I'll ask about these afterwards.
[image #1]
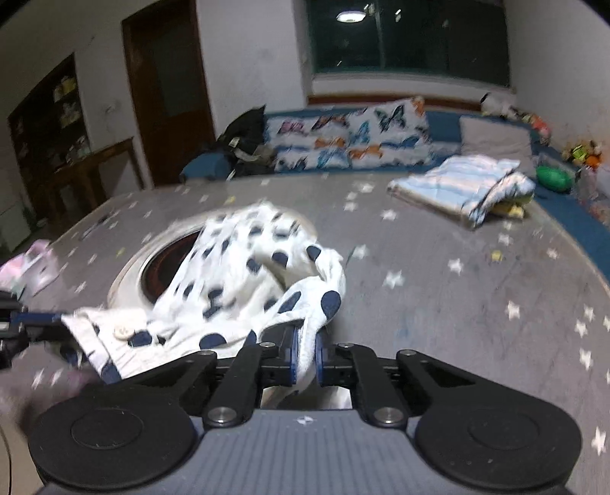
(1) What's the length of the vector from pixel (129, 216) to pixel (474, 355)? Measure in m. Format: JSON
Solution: {"result_m": 0.726}
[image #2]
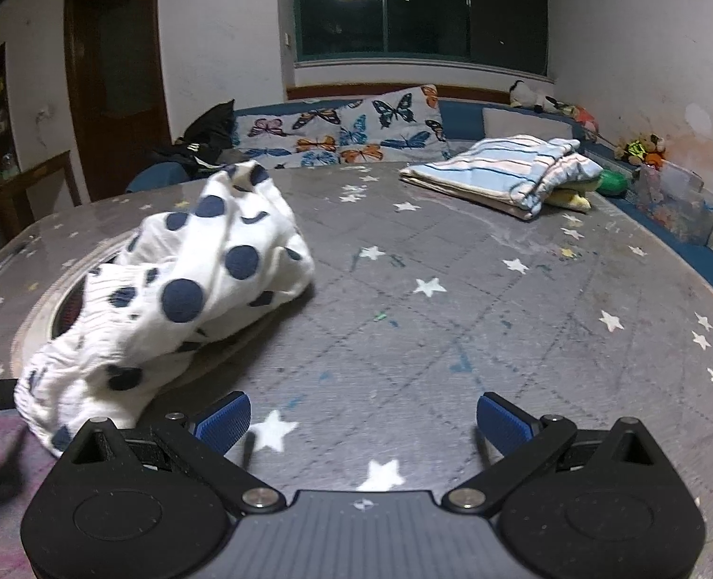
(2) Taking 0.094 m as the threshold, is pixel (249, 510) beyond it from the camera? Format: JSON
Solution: {"result": false}
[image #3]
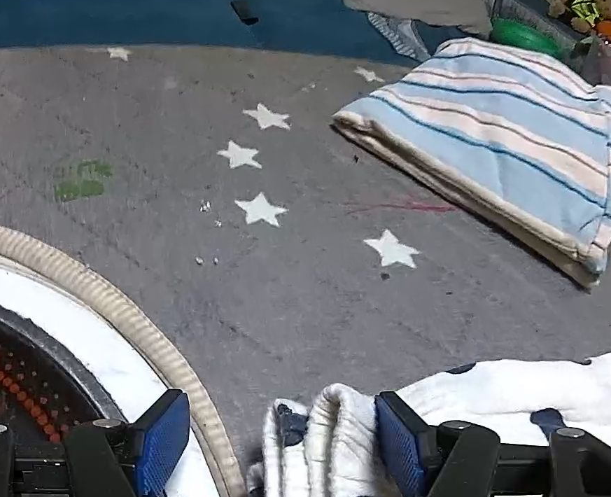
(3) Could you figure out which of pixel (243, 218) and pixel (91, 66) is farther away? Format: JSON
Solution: {"result": "pixel (91, 66)"}
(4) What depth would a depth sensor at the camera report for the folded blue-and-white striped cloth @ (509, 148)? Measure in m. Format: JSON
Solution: {"result_m": 0.314}
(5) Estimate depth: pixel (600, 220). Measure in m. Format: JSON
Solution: {"result_m": 0.287}
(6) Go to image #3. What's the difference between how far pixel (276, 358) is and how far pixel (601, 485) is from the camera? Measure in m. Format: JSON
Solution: {"result_m": 0.129}
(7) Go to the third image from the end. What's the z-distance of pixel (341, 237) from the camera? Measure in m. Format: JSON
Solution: {"result_m": 0.406}
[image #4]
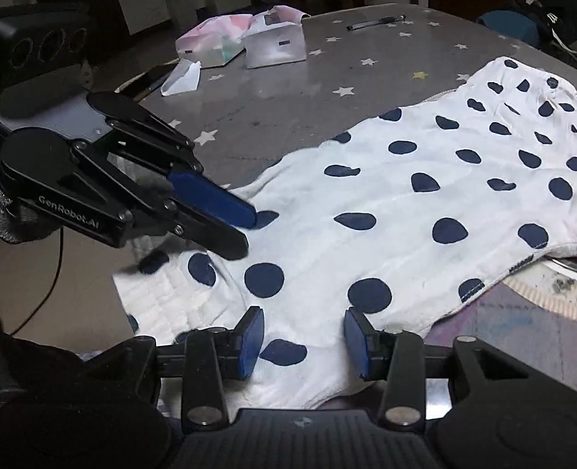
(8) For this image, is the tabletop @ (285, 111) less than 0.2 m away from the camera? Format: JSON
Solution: {"result": false}
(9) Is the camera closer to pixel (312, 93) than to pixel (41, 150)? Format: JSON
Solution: {"result": false}
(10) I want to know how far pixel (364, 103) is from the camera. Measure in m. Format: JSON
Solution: {"result_m": 0.309}
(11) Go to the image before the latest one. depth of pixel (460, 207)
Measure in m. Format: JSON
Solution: {"result_m": 0.316}
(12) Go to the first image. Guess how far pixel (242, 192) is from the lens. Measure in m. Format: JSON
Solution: {"result_m": 0.606}
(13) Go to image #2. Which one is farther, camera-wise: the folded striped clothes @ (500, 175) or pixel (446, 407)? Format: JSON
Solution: {"result": "folded striped clothes @ (500, 175)"}
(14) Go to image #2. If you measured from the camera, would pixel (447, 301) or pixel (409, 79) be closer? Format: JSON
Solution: {"result": "pixel (447, 301)"}
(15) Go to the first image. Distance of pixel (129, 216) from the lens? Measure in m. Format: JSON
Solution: {"result_m": 0.597}
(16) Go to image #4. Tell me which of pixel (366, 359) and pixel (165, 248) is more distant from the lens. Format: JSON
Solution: {"result": "pixel (165, 248)"}
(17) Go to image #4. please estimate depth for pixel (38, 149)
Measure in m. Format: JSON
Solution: {"result_m": 0.130}
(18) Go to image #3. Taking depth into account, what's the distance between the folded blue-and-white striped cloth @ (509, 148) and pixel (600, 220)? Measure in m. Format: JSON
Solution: {"result_m": 0.074}
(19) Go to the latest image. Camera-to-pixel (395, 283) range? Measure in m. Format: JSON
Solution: {"result_m": 0.169}
